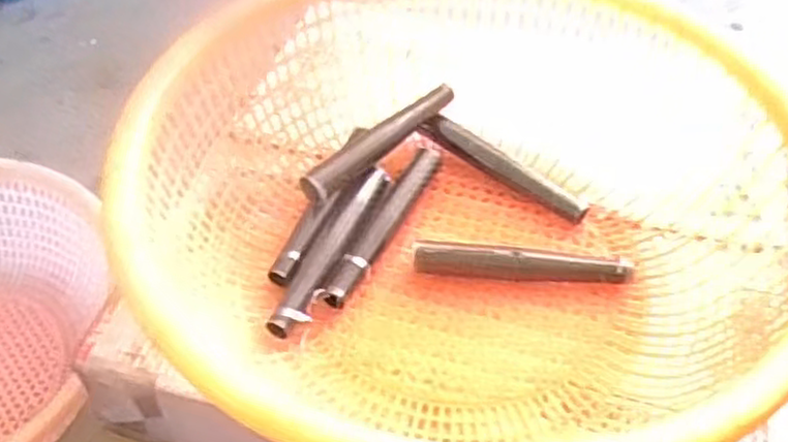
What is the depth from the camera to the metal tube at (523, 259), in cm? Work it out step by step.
Opposite edges: (413, 255), (633, 273)
Actual size parallel to the image plane ≈ 15.0 cm
Size in the image = √((633 − 413)² + (273 − 255)²) = 221 px
Focal length ≈ 750 px
Distance from the camera = focal length × actual size / size in the image = 750 × 15.0 / 221 = 50.9 cm
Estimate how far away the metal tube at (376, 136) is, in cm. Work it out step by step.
Opposite edges: (304, 193), (452, 89)
Actual size parallel to the image plane ≈ 13.6 cm
Size in the image = √((452 − 304)² + (193 − 89)²) = 181 px
Distance from the camera = focal length × actual size / size in the image = 750 × 13.6 / 181 = 56.4 cm
